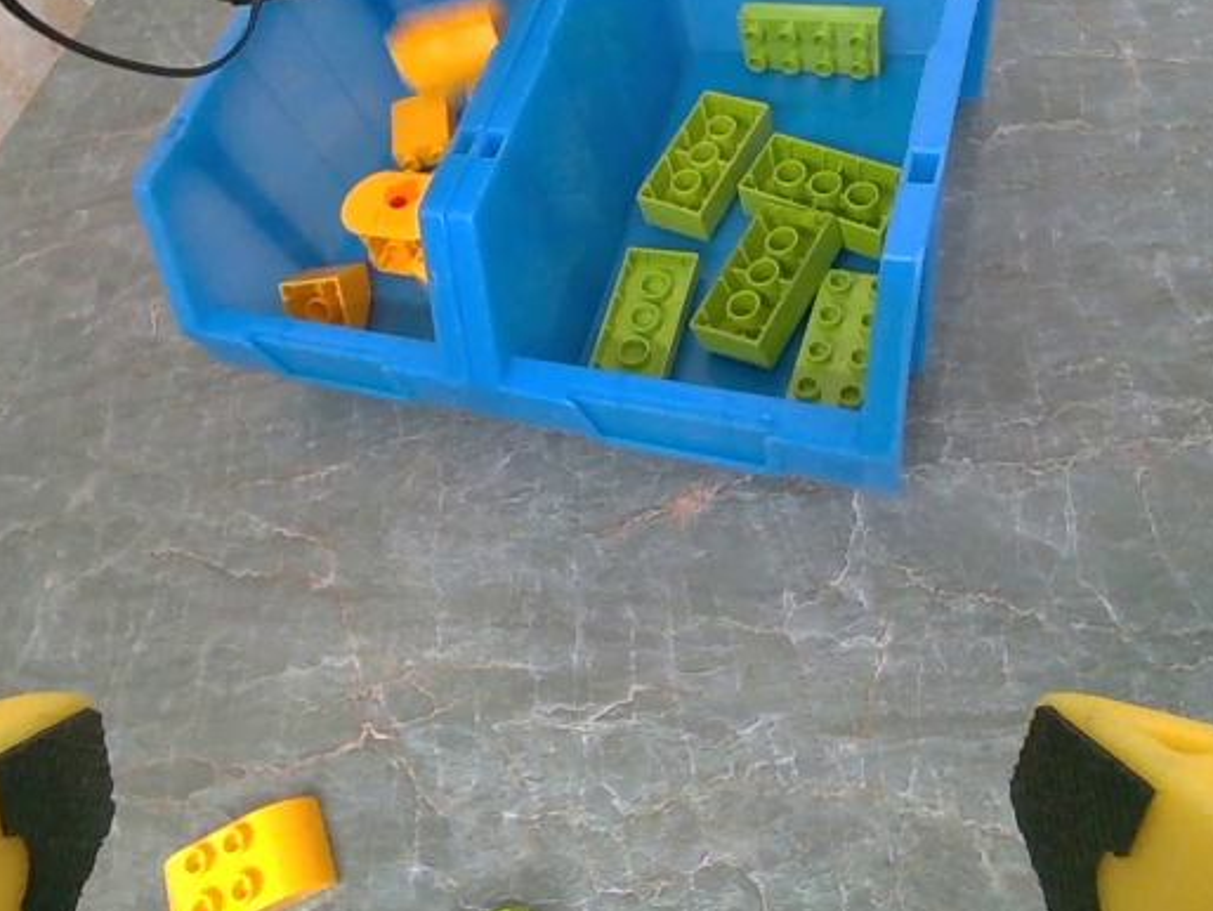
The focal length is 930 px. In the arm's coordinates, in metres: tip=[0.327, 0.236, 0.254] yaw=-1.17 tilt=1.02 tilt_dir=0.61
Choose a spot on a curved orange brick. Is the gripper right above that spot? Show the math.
Curved orange brick: pixel (246, 872)
Going straight down, the gripper lands at: (805, 866)
Error right in the image ≈ -0.190 m
Error up in the image ≈ 0.001 m
Image right, in the arm's axes = (cos(yaw), sin(yaw)) = (cos(-1.17), sin(-1.17)) = (0.390, -0.921)
Image up, in the arm's axes = (-sin(yaw), cos(yaw)) = (0.921, 0.390)
Move = error right * image right + error up * image up = -0.190 * (0.390, -0.921) + 0.001 * (0.921, 0.390) = (-0.073, 0.175) m
Goal = tip + move = (0.327, 0.236) + (-0.073, 0.175) = (0.254, 0.411) m
Distance to move = sqrt((-0.073)^2 + 0.175^2) = 0.190 m
Lined up (within 0.02 m)? 0.190 >= 0.02, so no
